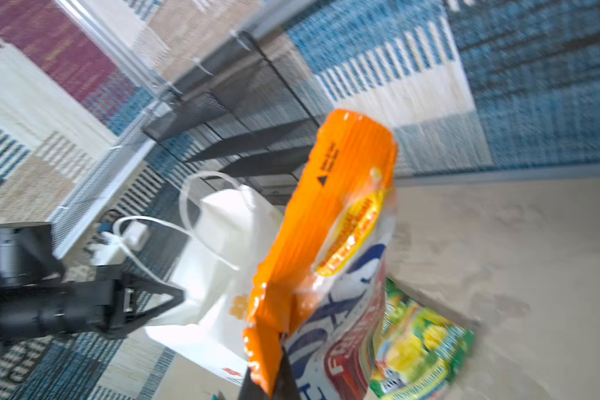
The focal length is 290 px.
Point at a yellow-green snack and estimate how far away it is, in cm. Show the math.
Location: (421, 344)
Endpoints: (378, 396), (432, 310)
Size in the image = sqrt((432 - 378)**2 + (396 - 310)**2) = 102 px
Actual size ~ 12.2 cm
Depth = focal length * actual size / size in the image = 290 * 12.2 / 102 = 34.7 cm
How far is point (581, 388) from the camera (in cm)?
28.5
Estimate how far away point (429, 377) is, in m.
0.346
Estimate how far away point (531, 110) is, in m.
0.400
